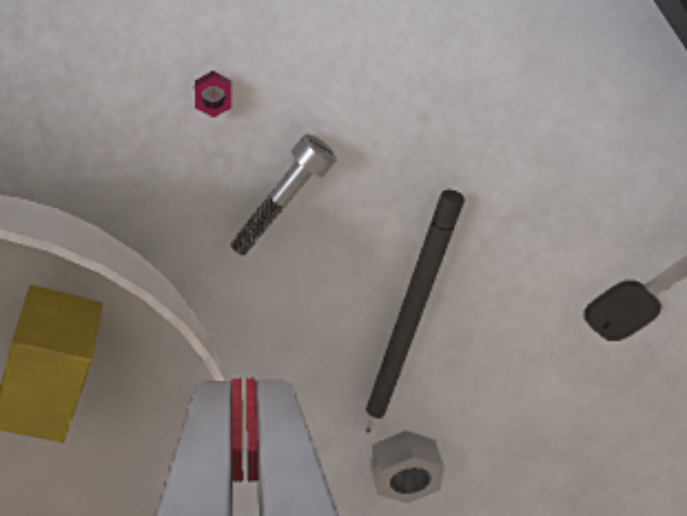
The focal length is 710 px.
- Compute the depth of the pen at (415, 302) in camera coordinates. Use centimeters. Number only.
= 30.7
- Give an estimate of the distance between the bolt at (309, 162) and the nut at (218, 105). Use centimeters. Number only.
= 3.8
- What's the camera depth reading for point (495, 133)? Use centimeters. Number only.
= 27.6
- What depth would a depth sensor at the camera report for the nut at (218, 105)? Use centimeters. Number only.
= 24.5
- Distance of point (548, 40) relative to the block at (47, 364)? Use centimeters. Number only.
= 21.3
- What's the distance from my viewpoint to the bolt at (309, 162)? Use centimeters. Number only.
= 25.3
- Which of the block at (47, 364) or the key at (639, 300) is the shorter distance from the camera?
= block
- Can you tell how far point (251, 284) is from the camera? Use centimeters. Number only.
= 29.8
